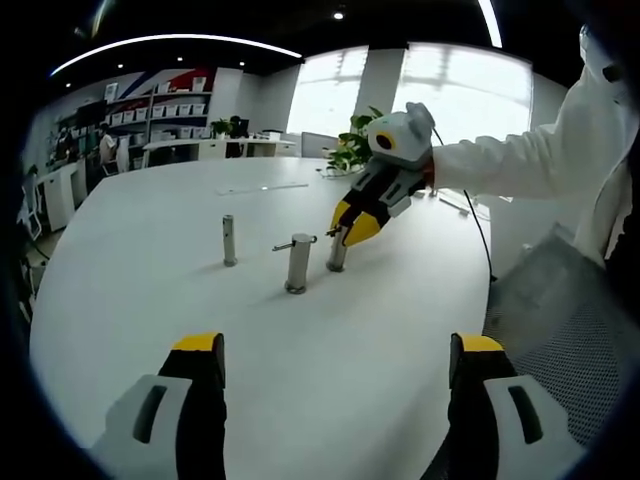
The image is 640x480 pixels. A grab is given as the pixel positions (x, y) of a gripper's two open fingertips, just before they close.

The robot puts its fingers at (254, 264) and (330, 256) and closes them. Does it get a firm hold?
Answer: Yes

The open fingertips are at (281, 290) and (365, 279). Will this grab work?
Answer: No

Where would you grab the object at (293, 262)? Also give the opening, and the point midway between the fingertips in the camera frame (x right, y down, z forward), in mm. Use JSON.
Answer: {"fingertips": [[280, 250], [314, 278]], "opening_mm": 57, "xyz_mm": [-39, 20, 219]}

